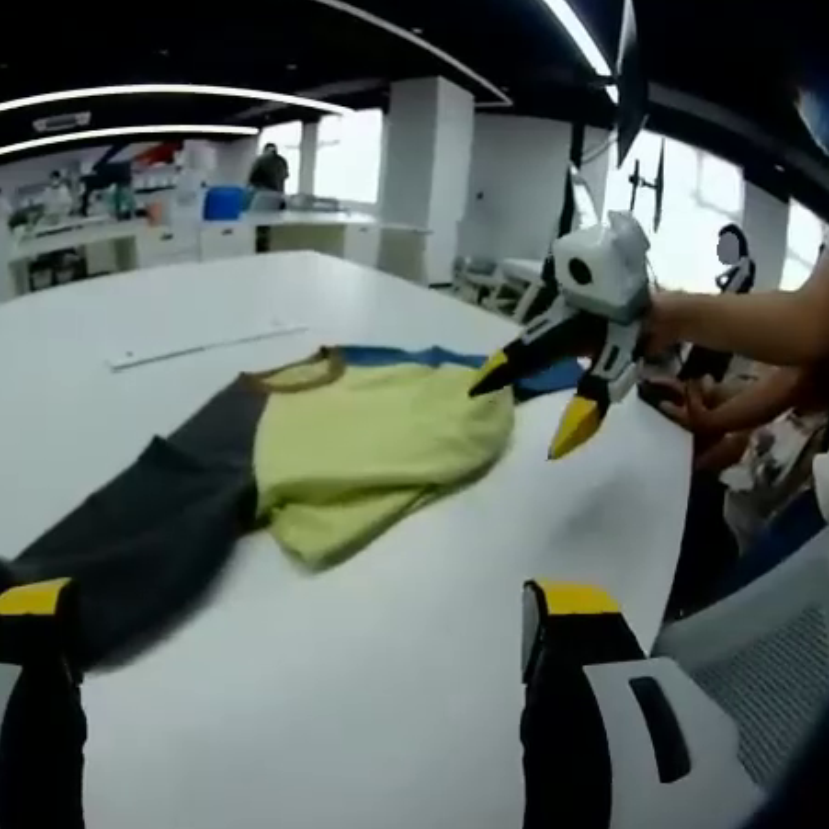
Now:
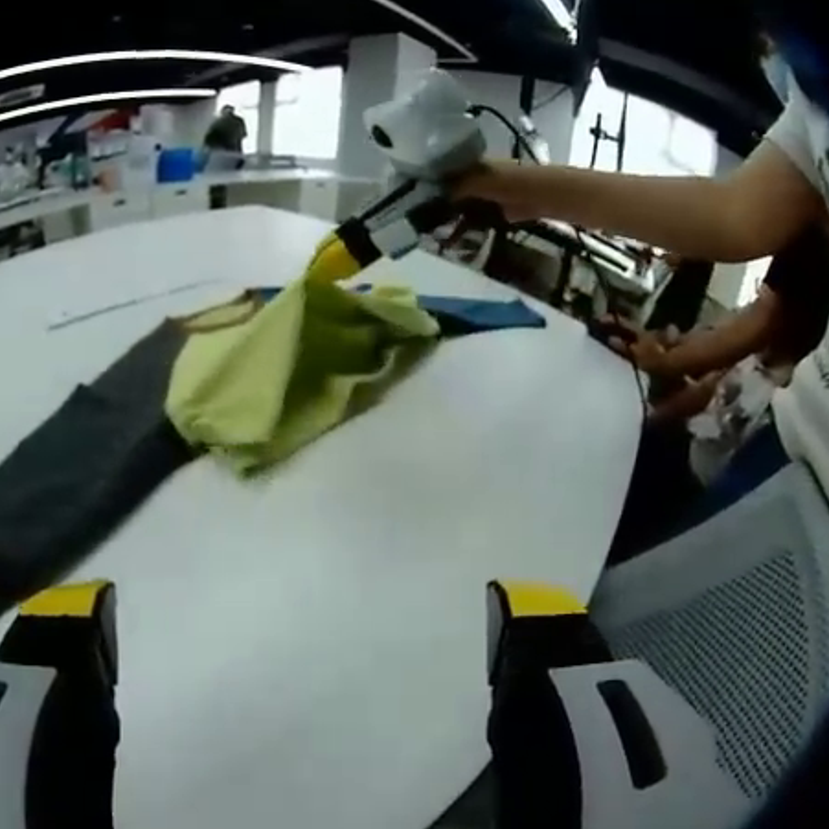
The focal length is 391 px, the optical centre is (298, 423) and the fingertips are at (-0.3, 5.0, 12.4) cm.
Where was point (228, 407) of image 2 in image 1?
[318, 476]
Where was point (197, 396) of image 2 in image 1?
[285, 463]
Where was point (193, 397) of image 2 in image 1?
[281, 464]
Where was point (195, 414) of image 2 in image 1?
[283, 482]
